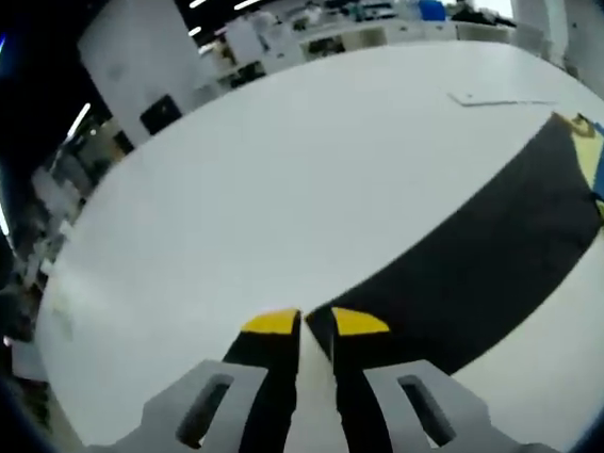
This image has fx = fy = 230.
- Can you tell if pixel column 299, row 209 is more than 30 cm away from the camera? True or false?
- false
- the depth at pixel column 379, row 143?
- It's about 24.4 cm away.
- 9 cm: is pixel column 364, row 254 farther than that from the camera? True or false?
- true
- From pixel column 327, row 92, how far is pixel column 379, row 143?
- Around 24.2 cm, point to point.
- For my depth test, please say which of pixel column 457, row 370 and pixel column 327, row 92 is the farther object.
- Farther: pixel column 327, row 92
